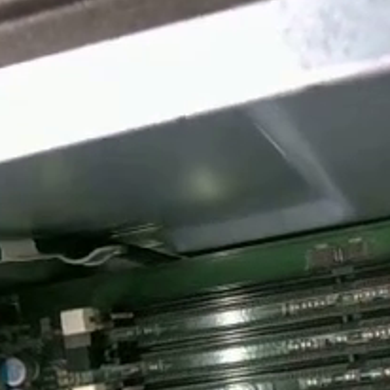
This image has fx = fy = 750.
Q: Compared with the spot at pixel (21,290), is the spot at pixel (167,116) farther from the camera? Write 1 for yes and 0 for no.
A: 0
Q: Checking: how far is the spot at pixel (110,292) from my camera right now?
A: It's roughly 211 mm from the lens.
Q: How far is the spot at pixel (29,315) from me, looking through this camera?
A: The depth is 218 mm.
